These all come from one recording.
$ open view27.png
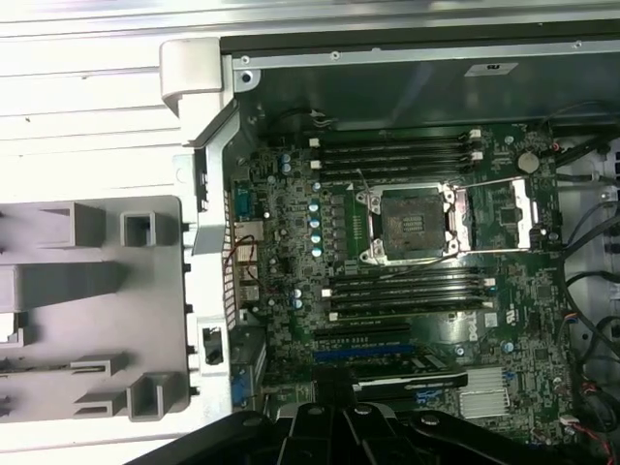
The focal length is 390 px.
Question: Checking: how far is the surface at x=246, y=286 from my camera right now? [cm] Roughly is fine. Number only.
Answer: 34

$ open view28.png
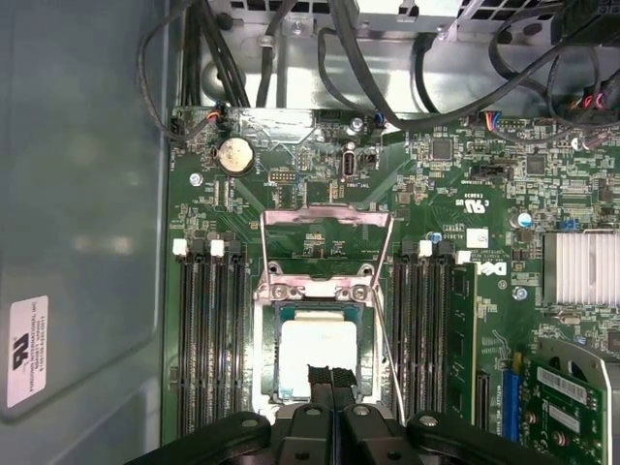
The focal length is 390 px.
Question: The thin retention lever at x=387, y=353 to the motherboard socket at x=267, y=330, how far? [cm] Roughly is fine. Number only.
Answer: 7

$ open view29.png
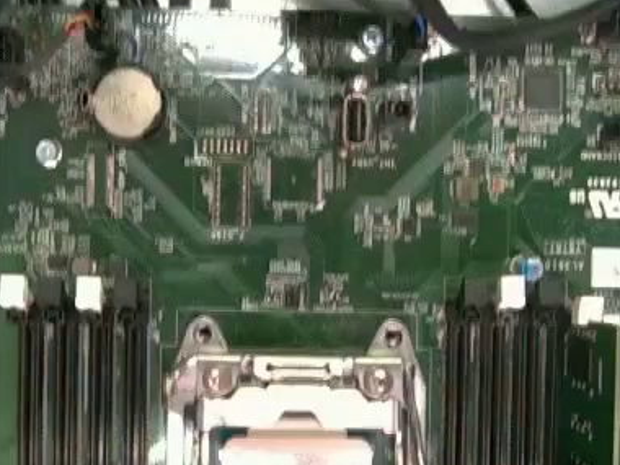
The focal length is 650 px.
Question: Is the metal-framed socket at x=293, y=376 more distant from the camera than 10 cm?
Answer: yes

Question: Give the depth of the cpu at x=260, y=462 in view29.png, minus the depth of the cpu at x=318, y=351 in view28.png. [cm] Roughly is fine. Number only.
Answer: -4

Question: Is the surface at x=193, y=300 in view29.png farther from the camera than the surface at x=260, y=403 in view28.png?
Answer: no

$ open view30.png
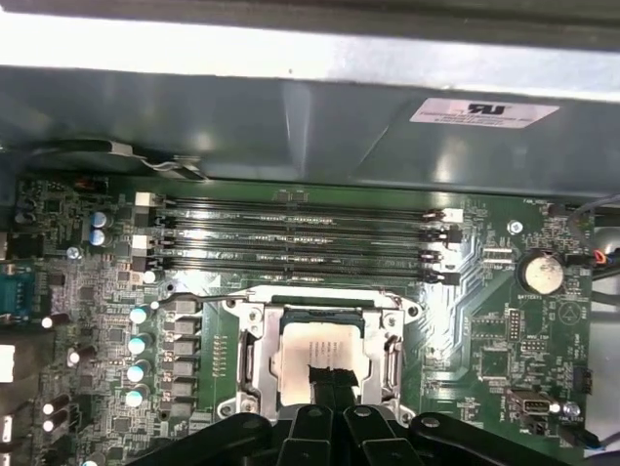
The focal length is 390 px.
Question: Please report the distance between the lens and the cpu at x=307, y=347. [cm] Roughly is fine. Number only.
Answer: 19

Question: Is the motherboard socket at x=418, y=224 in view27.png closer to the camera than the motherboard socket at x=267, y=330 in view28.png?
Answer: no

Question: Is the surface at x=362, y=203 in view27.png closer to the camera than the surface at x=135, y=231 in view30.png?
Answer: no

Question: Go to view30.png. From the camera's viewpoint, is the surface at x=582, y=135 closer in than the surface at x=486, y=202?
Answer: yes

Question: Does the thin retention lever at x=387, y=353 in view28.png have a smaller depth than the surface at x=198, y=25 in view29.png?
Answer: no

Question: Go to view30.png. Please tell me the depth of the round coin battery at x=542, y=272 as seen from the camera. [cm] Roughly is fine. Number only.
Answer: 20

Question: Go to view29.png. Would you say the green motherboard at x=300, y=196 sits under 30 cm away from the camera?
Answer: yes

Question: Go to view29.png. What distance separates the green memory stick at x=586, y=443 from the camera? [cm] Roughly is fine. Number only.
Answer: 18

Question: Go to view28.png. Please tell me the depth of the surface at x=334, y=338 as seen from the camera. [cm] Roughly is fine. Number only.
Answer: 22

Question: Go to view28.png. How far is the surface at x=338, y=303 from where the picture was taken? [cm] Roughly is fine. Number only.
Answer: 23

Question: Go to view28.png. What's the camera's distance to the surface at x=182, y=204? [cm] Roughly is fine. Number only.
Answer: 23

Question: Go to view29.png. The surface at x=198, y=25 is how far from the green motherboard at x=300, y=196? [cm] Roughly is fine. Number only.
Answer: 6

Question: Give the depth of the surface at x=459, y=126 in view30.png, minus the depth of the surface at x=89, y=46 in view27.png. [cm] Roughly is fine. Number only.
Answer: -27

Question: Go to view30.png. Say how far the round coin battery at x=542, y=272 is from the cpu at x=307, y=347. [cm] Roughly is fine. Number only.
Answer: 13

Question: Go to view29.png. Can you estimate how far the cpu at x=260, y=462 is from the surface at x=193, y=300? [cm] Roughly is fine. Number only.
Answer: 5

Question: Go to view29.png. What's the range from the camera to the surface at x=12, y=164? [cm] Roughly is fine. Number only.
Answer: 19

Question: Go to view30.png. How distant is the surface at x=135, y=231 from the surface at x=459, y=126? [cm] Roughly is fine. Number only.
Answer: 15

